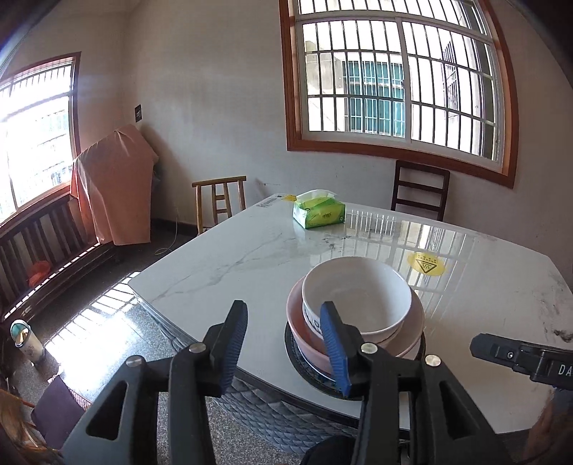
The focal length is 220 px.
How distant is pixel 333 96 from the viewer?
1.24m

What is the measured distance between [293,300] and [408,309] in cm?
12.3

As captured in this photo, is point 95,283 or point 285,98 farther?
point 95,283

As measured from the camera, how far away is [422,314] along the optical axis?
0.633 ft

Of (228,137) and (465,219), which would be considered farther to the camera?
(228,137)

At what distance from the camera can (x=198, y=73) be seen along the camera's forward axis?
51.85 inches

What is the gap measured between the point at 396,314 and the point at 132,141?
245.5cm

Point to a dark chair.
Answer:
(419, 193)

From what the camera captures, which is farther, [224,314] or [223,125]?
[223,125]

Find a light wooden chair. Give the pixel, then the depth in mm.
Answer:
(220,198), 1549 mm

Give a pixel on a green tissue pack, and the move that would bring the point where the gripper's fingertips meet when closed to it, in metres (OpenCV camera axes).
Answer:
(319, 211), offset (0.102, -0.135, 0.475)

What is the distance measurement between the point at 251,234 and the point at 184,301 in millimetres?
286

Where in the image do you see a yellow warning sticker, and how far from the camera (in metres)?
[426, 266], 0.429 metres

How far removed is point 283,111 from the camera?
1.25m

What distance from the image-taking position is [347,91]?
1178 millimetres

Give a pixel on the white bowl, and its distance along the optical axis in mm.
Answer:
(356, 297), 244 mm

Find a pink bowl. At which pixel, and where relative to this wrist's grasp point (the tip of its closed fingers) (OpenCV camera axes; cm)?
(299, 327), offset (1.7, 4.9, 8.5)

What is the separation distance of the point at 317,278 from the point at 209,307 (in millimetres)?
224

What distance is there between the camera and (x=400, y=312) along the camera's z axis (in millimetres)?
193

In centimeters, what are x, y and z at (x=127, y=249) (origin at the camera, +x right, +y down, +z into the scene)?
(-170.7, 3.2, 197.4)

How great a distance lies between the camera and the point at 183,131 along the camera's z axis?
164.7cm

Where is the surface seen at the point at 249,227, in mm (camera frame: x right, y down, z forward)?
(-100, -57, 648)

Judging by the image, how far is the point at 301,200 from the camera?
62.6 centimetres
